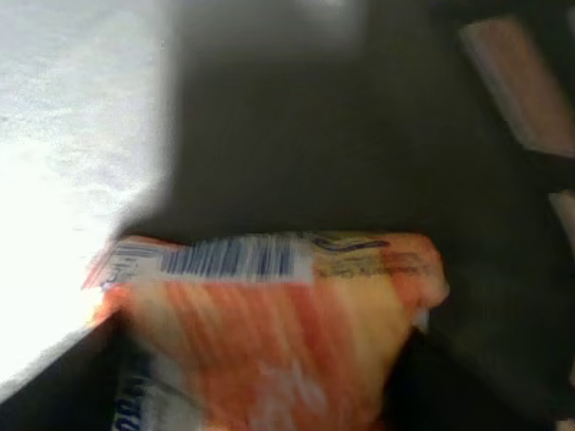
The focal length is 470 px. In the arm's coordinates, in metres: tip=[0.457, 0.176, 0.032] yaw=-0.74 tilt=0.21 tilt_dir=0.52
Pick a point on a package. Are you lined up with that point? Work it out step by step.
Package: pixel (271, 317)
Where the gripper would land: (244, 339)
Error right in the image ≈ 0.004 m
Error up in the image ≈ 0.013 m
Image right, in the arm's axes = (cos(yaw), sin(yaw)) = (cos(-0.74), sin(-0.74)) = (0.738, -0.674)
Image up, in the arm's axes = (-sin(yaw), cos(yaw)) = (0.674, 0.738)
Move = error right × image right + error up × image up = 0.004 × (0.738, -0.674) + 0.013 × (0.674, 0.738) = (0.012, 0.007) m
Goal = tip + move = (0.457, 0.176) + (0.012, 0.007) = (0.469, 0.183) m
Length of the move = √(0.012² + 0.007²) = 0.014 m
Lined up (within 0.02 m)? 0.014 < 0.02, so yes
